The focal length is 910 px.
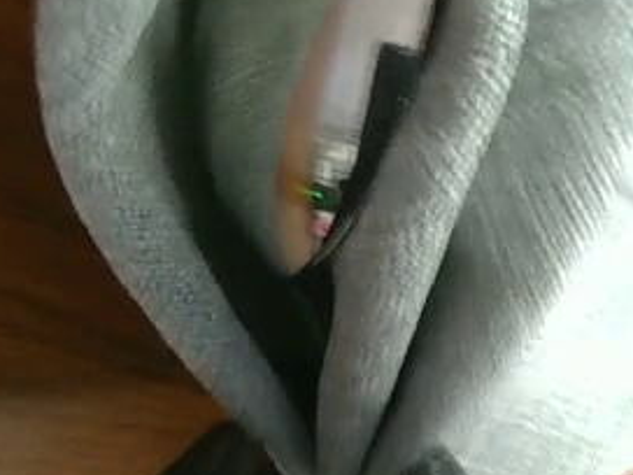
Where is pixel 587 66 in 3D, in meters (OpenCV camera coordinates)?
(0.037, -0.023, 0.122)

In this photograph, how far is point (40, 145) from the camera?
4.60 inches

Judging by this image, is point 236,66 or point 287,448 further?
point 287,448

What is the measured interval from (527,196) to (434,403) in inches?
1.28

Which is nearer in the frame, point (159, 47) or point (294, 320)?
point (159, 47)

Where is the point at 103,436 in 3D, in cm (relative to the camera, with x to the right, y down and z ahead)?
(-3.6, 3.4, 15.3)

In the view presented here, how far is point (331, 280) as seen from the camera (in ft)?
0.405

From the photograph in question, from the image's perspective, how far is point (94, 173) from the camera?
0.104 metres

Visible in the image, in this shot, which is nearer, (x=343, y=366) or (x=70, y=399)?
(x=343, y=366)

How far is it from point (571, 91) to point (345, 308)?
1.67 inches

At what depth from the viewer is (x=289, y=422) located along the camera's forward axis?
0.132 m

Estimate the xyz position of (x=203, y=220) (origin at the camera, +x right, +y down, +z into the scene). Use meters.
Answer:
(-0.014, -0.002, 0.119)

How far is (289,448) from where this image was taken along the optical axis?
13.4 centimetres

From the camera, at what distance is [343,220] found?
0.119 meters

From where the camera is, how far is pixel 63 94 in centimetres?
9.8

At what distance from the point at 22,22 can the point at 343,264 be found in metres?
0.048

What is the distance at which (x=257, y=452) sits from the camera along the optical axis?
13.9cm

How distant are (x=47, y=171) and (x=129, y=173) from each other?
0.019m

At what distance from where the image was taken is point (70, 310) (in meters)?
0.135

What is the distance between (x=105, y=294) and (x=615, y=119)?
7.7 centimetres
